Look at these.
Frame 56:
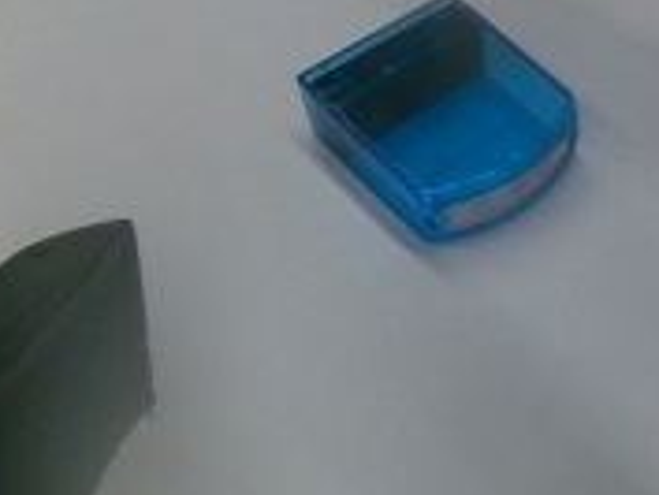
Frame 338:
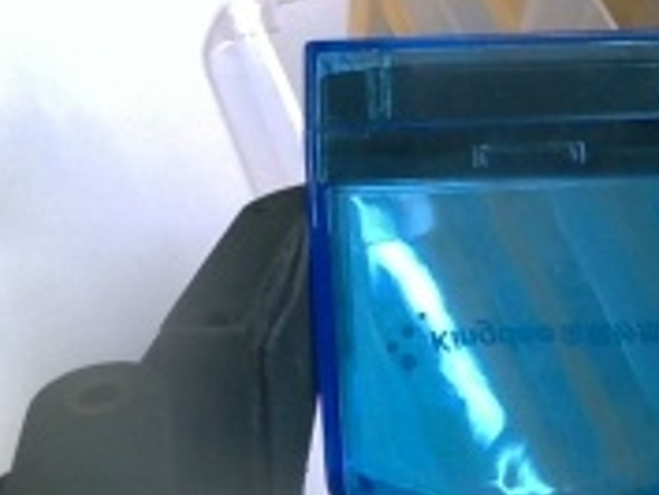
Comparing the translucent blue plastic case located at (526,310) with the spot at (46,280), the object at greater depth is the spot at (46,280).
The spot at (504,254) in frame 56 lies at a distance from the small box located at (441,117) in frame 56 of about 37 mm.
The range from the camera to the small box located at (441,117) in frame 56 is 193 mm.
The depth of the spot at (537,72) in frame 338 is 82 mm.
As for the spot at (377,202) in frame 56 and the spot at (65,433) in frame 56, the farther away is the spot at (377,202) in frame 56.
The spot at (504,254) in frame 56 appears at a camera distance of 187 mm.
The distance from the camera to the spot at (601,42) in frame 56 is 221 mm.
